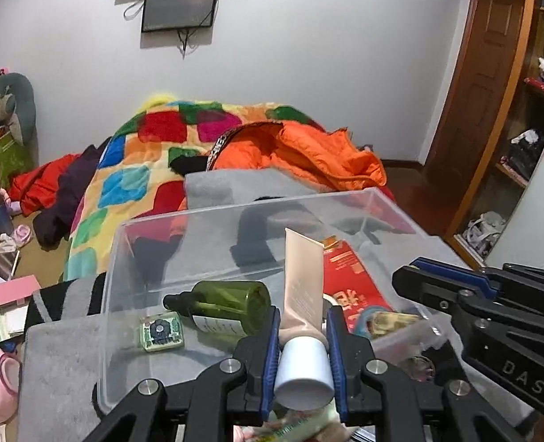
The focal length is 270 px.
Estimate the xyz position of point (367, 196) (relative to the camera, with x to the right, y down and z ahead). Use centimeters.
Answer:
(9.9, -2.7, 27.3)

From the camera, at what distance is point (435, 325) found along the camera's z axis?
0.141m

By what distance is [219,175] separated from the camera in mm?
406

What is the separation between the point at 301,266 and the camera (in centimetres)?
14.4

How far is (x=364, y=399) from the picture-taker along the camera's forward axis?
6.0cm

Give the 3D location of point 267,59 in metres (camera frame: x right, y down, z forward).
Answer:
(-0.054, -0.994, 1.465)

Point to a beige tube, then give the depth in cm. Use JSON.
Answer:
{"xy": [303, 297], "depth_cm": 12.4}

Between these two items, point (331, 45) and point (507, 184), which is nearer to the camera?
point (507, 184)

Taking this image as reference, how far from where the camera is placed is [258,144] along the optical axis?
1.813ft

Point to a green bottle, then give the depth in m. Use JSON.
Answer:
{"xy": [227, 305], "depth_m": 0.178}

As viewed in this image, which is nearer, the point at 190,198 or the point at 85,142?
the point at 190,198

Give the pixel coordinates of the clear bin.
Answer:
(128, 279)

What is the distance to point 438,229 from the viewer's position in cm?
153.9

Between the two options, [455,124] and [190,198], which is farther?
[455,124]

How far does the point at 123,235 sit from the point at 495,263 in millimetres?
1513

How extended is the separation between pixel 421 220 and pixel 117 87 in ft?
6.850

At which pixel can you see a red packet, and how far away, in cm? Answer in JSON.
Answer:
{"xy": [352, 279], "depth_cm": 23.8}

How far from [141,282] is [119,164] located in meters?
0.519

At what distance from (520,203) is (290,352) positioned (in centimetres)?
138.1

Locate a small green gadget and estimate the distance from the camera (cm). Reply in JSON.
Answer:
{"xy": [161, 333], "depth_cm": 18.9}

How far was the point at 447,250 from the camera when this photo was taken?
0.331 metres

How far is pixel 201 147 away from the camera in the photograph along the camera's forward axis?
726 mm
